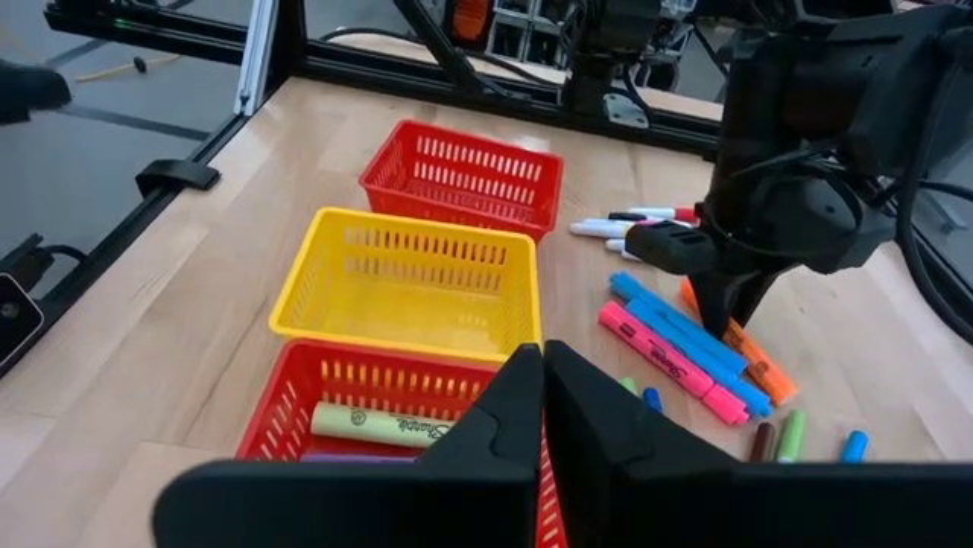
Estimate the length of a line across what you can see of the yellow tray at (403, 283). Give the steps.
Physical size ≈ 15.2 cm
Edges: (290, 270), (539, 302)
Apparent size = sqrt((539 - 290)^2 + (302 - 270)^2) = 251 px
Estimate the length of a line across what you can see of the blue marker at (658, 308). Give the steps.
Physical size ≈ 11.8 cm
Edges: (610, 276), (744, 366)
Apparent size = sqrt((744 - 610)^2 + (366 - 276)^2) = 161 px
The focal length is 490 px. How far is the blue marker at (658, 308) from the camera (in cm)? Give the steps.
Depth = focal length * physical size / apparent size = 490 * 11.8 / 161 = 35.9 cm
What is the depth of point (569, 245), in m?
0.446
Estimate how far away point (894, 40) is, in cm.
23.3
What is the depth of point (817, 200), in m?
0.295
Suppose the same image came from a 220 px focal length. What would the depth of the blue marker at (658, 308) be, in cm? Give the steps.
Depth = focal length * physical size / apparent size = 220 * 11.8 / 161 = 16.1 cm
